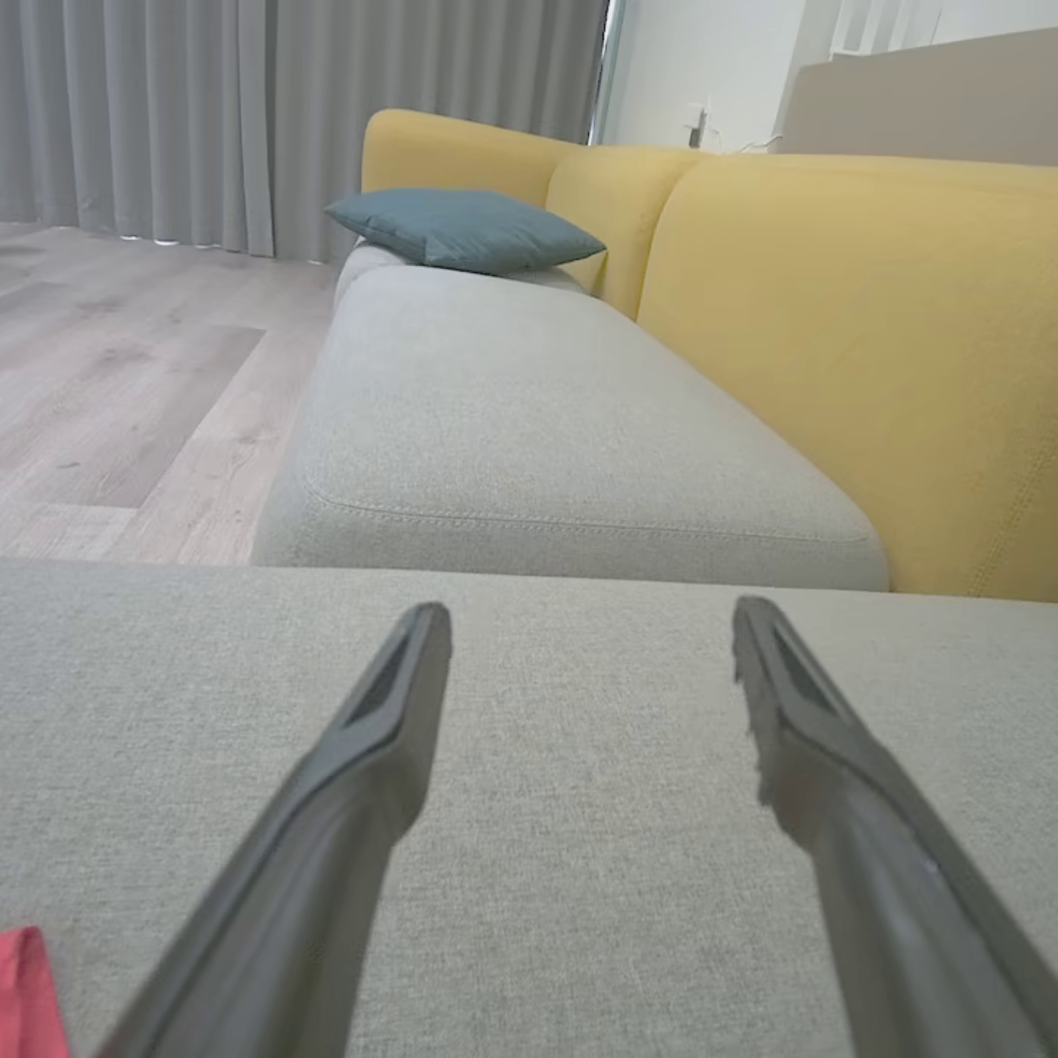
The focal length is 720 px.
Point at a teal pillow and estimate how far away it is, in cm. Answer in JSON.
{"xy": [445, 229], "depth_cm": 149.0}
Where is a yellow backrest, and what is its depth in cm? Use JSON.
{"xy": [1033, 343], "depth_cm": 59.3}
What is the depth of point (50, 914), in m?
0.19
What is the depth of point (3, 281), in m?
2.12
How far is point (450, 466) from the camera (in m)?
0.58
